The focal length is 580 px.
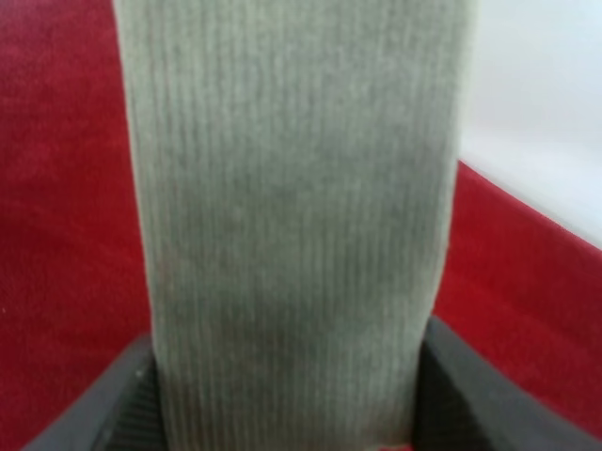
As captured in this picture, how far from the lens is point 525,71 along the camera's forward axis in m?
0.405

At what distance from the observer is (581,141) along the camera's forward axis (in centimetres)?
38.7

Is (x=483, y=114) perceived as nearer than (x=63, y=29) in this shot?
Yes

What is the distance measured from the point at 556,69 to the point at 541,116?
1.36 inches

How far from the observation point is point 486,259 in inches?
15.07

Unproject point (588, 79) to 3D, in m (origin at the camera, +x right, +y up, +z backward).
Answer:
(0.189, 0.106, -0.392)

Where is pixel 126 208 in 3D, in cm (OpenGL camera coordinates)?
(-12.9, 2.1, -41.5)

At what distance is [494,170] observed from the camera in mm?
403

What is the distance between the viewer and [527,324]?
36.3cm

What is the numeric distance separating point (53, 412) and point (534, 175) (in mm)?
336

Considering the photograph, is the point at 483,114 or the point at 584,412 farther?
the point at 483,114

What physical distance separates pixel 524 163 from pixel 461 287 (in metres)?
0.099

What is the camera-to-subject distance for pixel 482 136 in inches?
16.04

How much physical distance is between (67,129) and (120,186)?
0.077 m

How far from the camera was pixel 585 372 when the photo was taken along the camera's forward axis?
0.347m

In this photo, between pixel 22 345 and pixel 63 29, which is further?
pixel 63 29

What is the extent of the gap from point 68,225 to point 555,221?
335 mm

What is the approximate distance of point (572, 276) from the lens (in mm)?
376

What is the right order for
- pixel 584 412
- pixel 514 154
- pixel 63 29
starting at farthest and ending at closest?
pixel 63 29, pixel 514 154, pixel 584 412

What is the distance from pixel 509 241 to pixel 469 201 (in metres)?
0.039

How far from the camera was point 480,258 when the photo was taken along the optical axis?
38.3 cm

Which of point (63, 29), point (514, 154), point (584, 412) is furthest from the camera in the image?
point (63, 29)

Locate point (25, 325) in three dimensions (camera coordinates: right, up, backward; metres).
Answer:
(-0.174, -0.055, -0.362)
